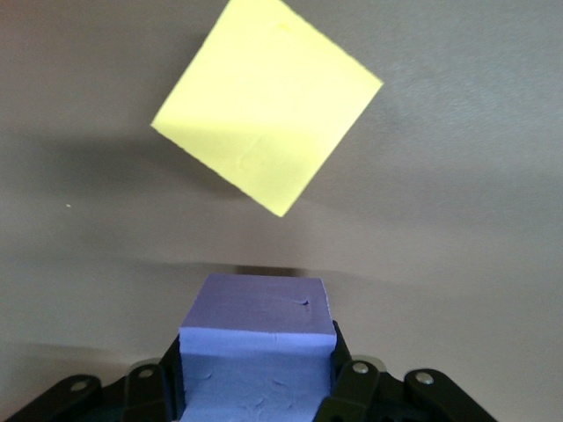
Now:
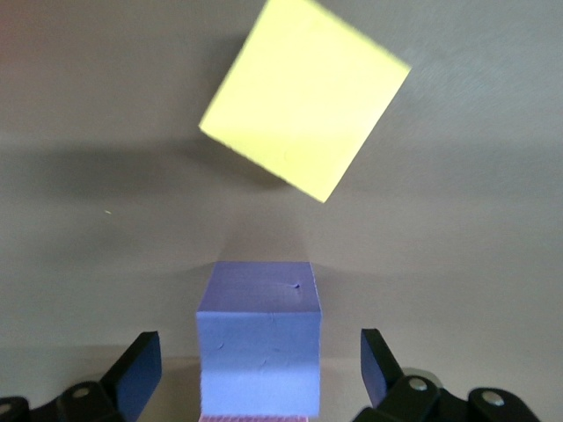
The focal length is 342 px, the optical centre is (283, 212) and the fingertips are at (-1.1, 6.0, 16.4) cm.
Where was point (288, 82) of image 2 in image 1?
[248, 84]
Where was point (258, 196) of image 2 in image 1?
[229, 203]
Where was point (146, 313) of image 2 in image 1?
[116, 317]
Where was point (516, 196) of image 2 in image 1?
[501, 228]
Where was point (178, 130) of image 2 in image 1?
[147, 127]
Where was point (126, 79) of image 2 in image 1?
[98, 69]
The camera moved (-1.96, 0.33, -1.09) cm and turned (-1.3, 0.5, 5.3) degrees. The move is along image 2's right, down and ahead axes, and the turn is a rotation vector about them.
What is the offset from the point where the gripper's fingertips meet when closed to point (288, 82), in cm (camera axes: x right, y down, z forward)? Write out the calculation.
Match in image 1: (248, 84)
Lens distortion: small
With the camera's turn undone = (248, 84) rotated by (1.3, -0.5, -5.3) degrees = (233, 79)
Disparity in x = 233 - 288 = -55 px
Pixels from centre = 233 - 283 = -50 px
Depth = (focal length * move right - pixels from centre * move ahead) / disparity = (342 * (-1.96) - (-50) * (-1.09)) / (-55) = (-670.32 - 54.5) / (-55) = -724.82 / (-55) = 13.2 cm
Right of the camera = (x - centre x) * depth / focal length = (288 - 283) * 13.2 / 342 = 0.2 cm
Down from the camera = (y - centre y) * depth / focal length = (82 - 212) * 13.2 / 342 = -5.0 cm
Offset = (right, down, depth) - fingertips = (0.2, -5.0, 13.2) - (-1.1, 6.0, 16.4) = (1.3, -11.0, -3.2) cm
Between the fingers? no
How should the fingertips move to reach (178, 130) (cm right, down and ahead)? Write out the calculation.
Match in image 1: (147, 127)
Lens distortion: small
With the camera's turn undone = (147, 127) rotated by (1.3, -0.5, -5.3) degrees = (135, 132)
Disparity in x = 135 - 178 = -43 px
Pixels from centre = 135 - 283 = -148 px
Depth = (focal length * move right - pixels from centre * move ahead) / disparity = (342 * (-1.96) - (-148) * (-1.09)) / (-43) = (-670.32 - 161.32) / (-43) = -831.64 / (-43) = 19.3 cm
Right of the camera = (x - centre x) * depth / focal length = (178 - 283) * 19.3 / 342 = -5.9 cm
Down from the camera = (y - centre y) * depth / focal length = (130 - 212) * 19.3 / 342 = -4.6 cm
Offset = (right, down, depth) - fingertips = (-5.9, -4.6, 19.3) - (-1.1, 6.0, 16.4) = (-4.8, -10.6, 2.9) cm
Between the fingers? no
